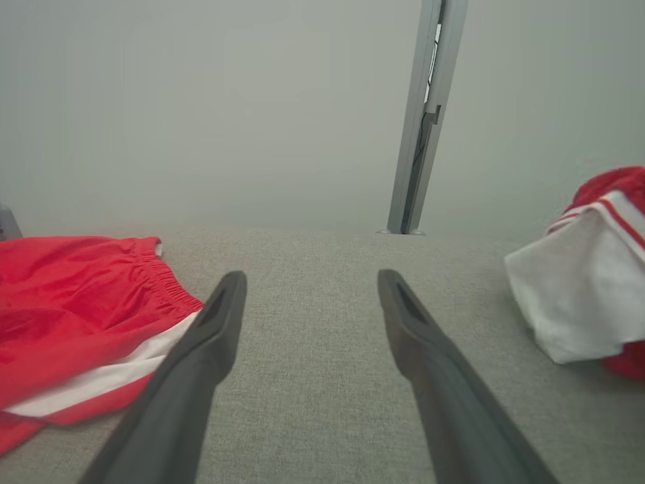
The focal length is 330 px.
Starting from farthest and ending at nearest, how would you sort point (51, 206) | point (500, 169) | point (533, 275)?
1. point (51, 206)
2. point (500, 169)
3. point (533, 275)

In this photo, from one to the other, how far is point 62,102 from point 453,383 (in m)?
0.86

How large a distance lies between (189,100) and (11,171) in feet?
1.57

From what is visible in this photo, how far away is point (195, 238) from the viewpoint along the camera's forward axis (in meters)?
0.40

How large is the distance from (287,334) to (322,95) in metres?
0.50

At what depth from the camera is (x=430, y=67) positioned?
1.933 feet

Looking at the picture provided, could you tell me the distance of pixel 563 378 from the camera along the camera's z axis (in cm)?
22.2

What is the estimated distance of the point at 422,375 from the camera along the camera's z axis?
72mm

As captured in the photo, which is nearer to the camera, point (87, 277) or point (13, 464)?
point (13, 464)

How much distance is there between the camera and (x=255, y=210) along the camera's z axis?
72.9 centimetres

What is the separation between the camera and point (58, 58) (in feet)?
1.99

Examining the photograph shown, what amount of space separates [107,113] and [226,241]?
1.575 feet

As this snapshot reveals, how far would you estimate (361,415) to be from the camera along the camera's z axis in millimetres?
197

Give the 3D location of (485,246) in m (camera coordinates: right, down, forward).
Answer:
(0.206, 0.006, 0.418)

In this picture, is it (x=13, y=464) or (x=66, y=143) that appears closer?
(x=13, y=464)

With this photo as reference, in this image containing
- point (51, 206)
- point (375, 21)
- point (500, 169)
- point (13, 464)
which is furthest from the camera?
point (51, 206)

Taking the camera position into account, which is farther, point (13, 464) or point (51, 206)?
point (51, 206)

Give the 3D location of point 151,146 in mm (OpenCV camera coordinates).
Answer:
(-355, -198, 678)

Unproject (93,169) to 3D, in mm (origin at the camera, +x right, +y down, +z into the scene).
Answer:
(-504, -161, 709)

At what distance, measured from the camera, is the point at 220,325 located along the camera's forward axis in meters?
0.08

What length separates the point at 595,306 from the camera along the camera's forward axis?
0.673ft

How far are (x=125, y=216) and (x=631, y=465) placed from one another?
0.88 m
